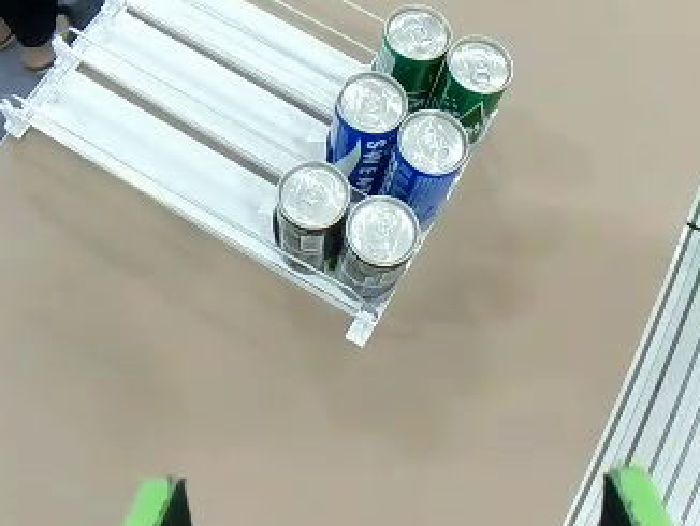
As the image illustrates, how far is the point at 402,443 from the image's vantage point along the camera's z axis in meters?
0.62

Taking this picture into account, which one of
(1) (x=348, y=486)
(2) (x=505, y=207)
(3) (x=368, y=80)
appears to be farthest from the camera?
(2) (x=505, y=207)

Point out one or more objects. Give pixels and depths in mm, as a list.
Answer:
- dispenser [192, 82]: 688 mm

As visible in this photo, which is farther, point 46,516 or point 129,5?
point 129,5

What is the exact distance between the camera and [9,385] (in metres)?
0.60

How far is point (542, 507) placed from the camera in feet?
2.01

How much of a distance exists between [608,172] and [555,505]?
31.8 cm

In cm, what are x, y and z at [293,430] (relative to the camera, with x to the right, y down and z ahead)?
(-4.7, 13.5, 61.3)

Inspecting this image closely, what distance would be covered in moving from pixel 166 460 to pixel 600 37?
59.3 centimetres

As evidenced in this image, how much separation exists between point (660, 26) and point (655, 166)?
17.7 cm

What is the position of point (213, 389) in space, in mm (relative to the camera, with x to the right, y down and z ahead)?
(-111, 103, 617)

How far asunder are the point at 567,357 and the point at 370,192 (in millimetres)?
224

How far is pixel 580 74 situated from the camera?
2.439ft

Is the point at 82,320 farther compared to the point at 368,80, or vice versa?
the point at 82,320

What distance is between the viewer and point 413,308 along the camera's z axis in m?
0.65

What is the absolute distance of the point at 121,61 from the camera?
2.256 ft

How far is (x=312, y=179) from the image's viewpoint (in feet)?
1.78

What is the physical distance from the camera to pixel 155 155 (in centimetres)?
66.4
